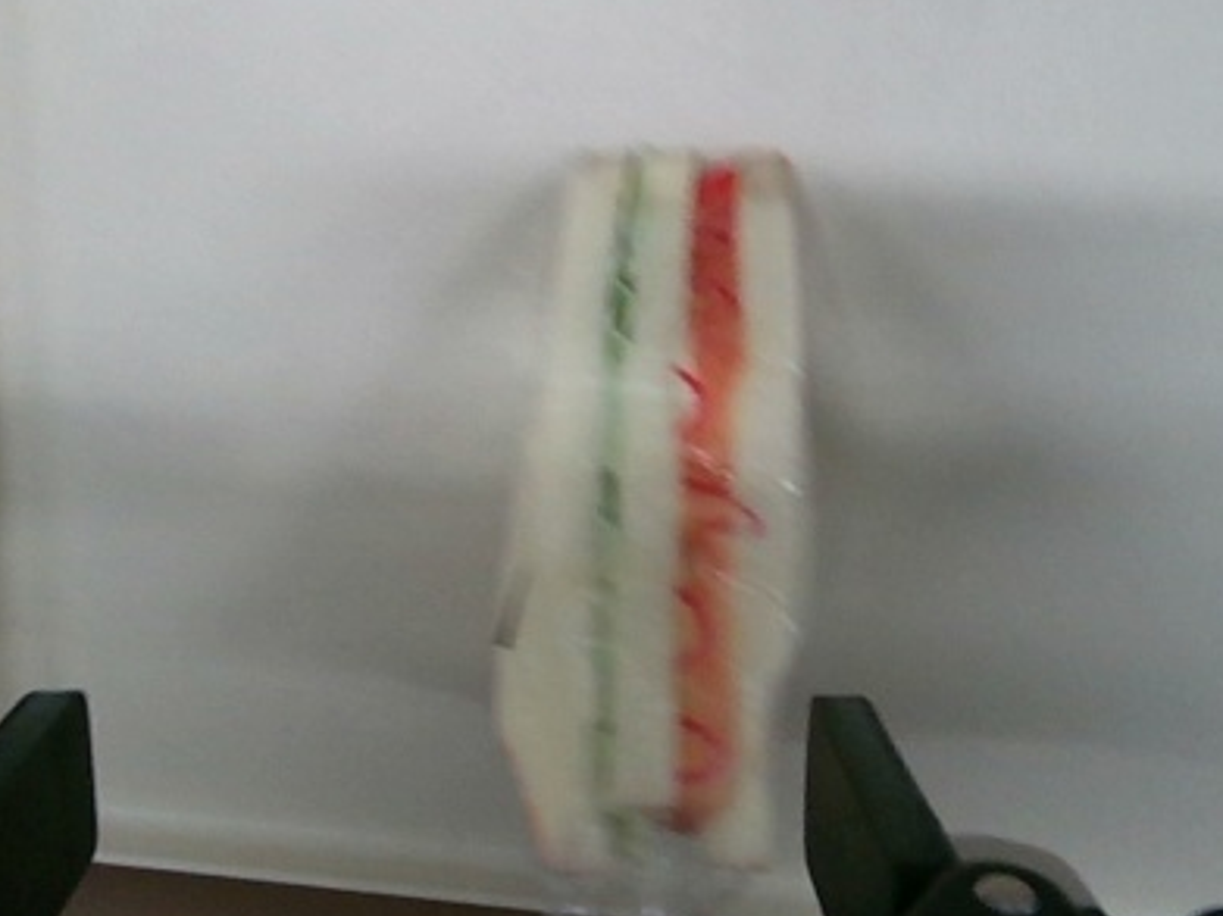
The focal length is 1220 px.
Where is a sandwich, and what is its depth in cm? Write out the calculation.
Pixel: (667, 495)
Edges: (509, 521), (809, 564)
Span in the image = √((809 − 509)² + (564 − 521)²) = 303 px
Physical span ≈ 5.7 cm
Depth = focal length × physical span / span in the image = 1220 × 5.7 / 303 = 23.0 cm
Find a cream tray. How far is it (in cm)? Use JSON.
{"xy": [229, 182], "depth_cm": 27.9}
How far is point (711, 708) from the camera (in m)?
0.224
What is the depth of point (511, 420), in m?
0.291
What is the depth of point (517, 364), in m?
0.287
